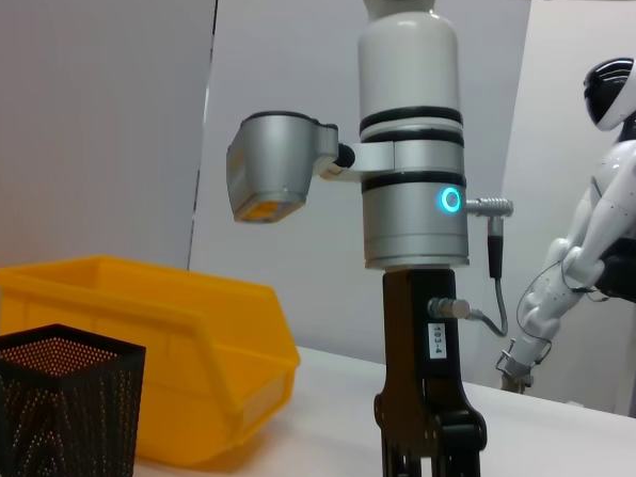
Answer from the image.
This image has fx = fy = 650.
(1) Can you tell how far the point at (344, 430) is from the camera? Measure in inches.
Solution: approximately 23.2 in
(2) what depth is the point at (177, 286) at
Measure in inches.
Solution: approximately 23.5 in
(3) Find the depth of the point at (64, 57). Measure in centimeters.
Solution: approximately 60.4 cm
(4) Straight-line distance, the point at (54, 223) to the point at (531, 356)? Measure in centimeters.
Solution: approximately 162.8 cm
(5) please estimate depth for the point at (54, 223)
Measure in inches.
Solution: approximately 24.5 in
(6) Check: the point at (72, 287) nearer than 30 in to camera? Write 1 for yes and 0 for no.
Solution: 1
